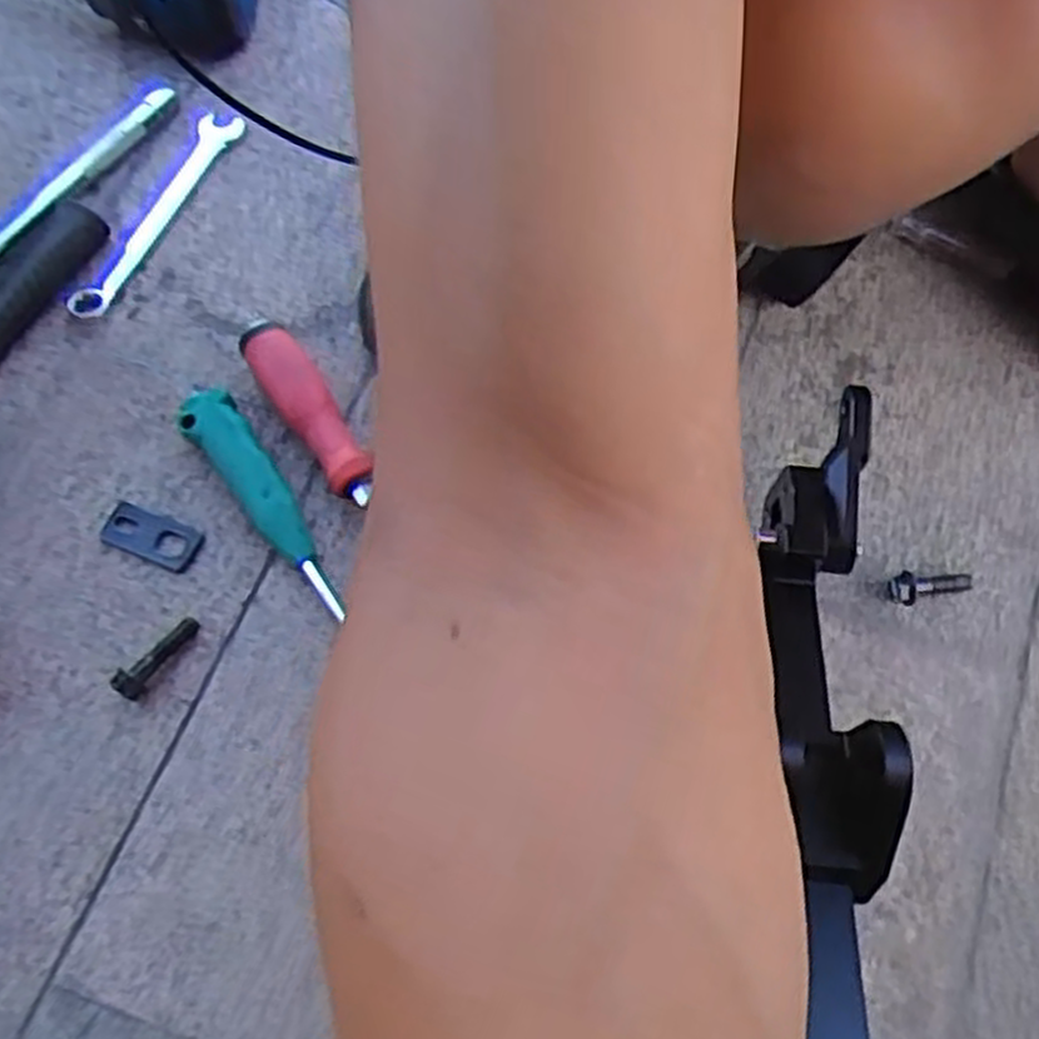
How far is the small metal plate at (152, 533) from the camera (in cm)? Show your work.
Opposite edges: (107, 518), (196, 556)
Actual size parallel to the image plane ≈ 5.3 cm
Size in the image = √((196 − 107)² + (556 − 518)²) = 97 px
Focal length ≈ 970 px
Distance from the camera = focal length × actual size / size in the image = 970 × 5.3 / 97 = 53.0 cm
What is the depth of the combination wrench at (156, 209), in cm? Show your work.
Opposite edges: (230, 113), (83, 319)
Actual size parallel to the image plane ≈ 15.8 cm
Size in the image = √((230 − 83)² + (319 − 113)²) = 253 px
Distance from the camera = focal length × actual size / size in the image = 970 × 15.8 / 253 = 60.6 cm
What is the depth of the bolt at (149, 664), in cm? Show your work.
Opposite edges: (194, 618), (118, 694)
Actual size parallel to the image plane ≈ 5.5 cm
Size in the image = √((194 − 118)² + (694 − 618)²) = 107 px
Distance from the camera = focal length × actual size / size in the image = 970 × 5.5 / 107 = 49.9 cm
